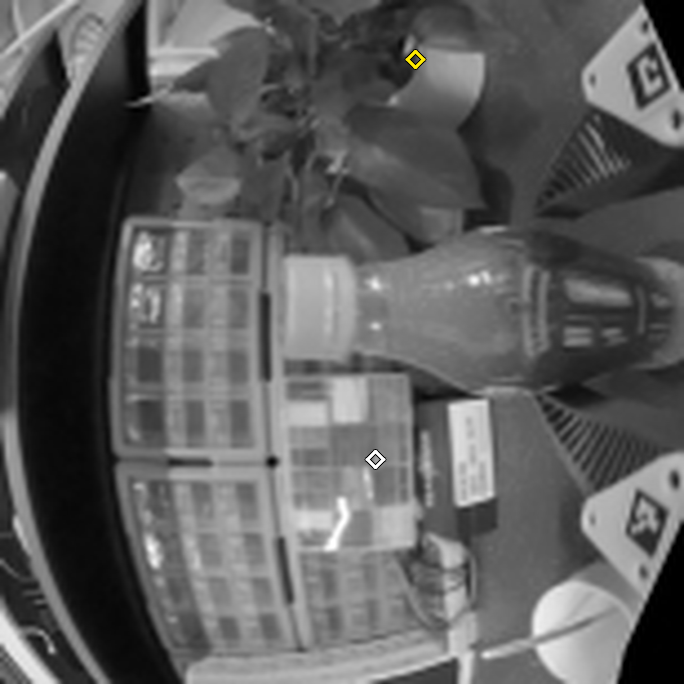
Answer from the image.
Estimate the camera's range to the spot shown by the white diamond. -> 385 mm
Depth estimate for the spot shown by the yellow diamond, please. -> 252 mm
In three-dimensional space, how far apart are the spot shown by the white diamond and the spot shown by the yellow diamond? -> 376 mm
